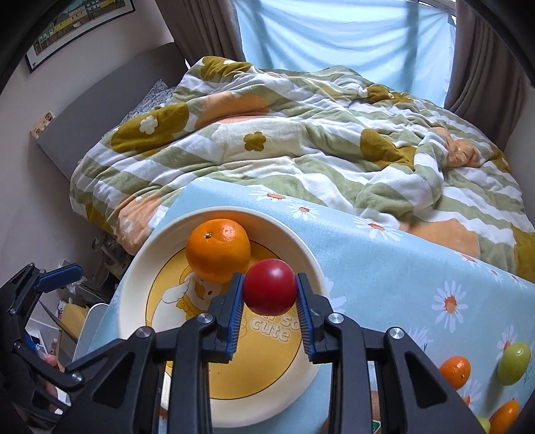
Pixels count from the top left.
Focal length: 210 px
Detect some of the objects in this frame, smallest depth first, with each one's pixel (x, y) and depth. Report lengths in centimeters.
white and yellow plate: [270, 368], 14.1 cm
orange fruit: [217, 249], 15.7 cm
patterned duvet: [335, 137], 50.8 cm
gray pillow: [159, 92], 89.0 cm

